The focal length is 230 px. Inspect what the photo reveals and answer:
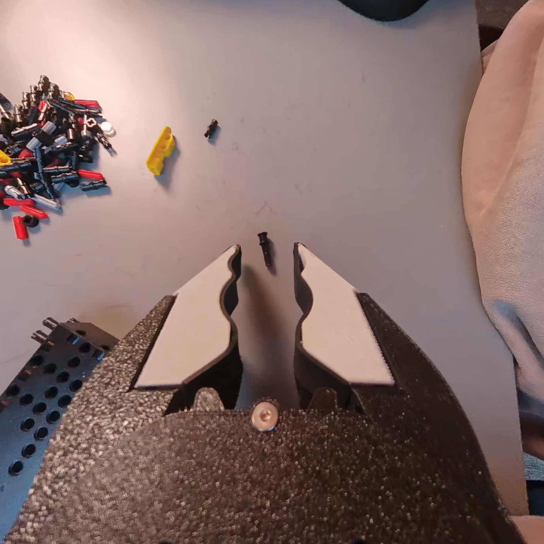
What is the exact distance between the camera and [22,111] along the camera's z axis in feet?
0.53

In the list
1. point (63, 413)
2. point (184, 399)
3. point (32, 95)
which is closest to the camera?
point (184, 399)

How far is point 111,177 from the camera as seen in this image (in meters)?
0.17

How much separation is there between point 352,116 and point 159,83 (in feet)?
0.53

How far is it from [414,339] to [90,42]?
346 mm

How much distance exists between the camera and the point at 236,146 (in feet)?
0.59

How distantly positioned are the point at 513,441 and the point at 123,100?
14.56 inches

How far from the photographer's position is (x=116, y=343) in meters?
0.14

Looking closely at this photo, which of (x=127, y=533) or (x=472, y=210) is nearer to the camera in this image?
(x=127, y=533)

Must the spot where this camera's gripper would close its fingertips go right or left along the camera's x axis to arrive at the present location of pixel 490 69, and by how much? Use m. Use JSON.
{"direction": "right", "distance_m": 0.173}

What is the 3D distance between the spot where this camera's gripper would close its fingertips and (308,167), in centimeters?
8.0

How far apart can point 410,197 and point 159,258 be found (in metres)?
0.20

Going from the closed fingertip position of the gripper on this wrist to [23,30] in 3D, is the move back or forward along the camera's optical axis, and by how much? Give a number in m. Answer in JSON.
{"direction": "forward", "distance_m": 0.033}

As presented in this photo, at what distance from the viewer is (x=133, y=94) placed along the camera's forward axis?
18.2 centimetres

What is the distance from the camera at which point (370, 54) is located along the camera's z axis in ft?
0.69

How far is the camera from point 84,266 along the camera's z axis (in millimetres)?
152

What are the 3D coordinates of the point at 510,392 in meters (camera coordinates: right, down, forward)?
(0.163, 0.082, 0.155)

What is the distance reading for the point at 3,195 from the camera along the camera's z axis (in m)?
0.15

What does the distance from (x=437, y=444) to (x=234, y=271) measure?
90 millimetres

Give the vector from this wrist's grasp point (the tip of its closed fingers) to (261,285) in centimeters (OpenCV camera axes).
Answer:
(-0.8, 2.4, 0.6)

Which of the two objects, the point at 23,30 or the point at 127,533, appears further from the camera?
the point at 23,30

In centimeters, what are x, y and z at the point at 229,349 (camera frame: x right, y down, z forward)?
(-1.3, 2.4, 7.1)

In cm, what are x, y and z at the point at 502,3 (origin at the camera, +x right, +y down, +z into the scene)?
(23.8, -27.7, 23.6)

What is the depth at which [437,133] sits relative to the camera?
0.647 ft

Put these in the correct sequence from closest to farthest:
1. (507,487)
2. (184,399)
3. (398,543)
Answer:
1. (398,543)
2. (184,399)
3. (507,487)

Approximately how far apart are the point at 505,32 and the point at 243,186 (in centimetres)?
23.6

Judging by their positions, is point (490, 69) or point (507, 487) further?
point (490, 69)
